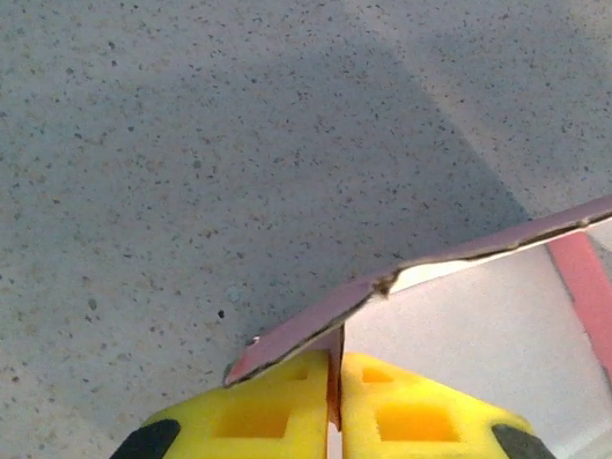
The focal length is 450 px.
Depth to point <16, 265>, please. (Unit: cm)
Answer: roughly 21.2 centimeters
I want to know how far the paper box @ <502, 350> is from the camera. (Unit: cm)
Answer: roughly 25.1 centimeters
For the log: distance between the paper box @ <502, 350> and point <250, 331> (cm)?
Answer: roughly 14.2 centimeters
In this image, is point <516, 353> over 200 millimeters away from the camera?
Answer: yes
